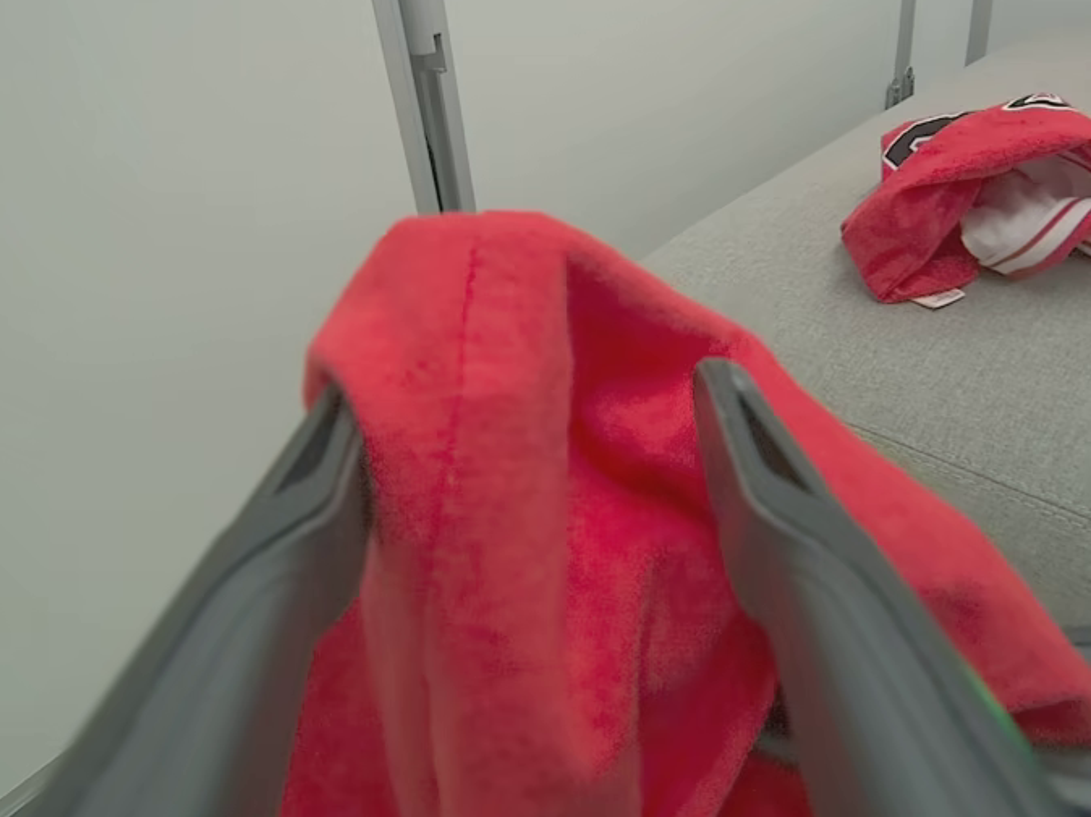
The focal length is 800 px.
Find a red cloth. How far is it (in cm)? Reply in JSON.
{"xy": [526, 785], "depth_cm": 8.6}
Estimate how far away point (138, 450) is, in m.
0.592
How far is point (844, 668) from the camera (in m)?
0.062
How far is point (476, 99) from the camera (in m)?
0.759
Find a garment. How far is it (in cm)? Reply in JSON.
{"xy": [1023, 183], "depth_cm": 45.3}
